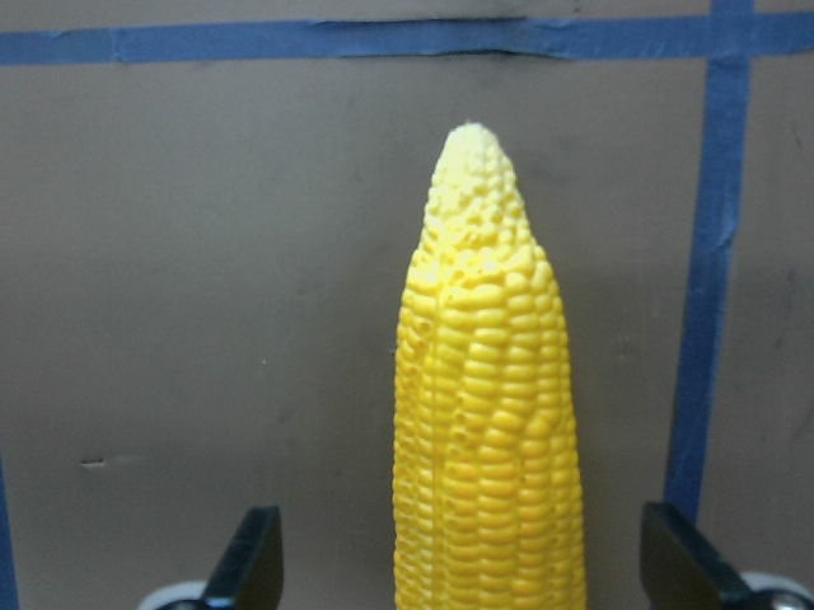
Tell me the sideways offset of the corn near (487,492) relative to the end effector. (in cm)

0.5 cm right

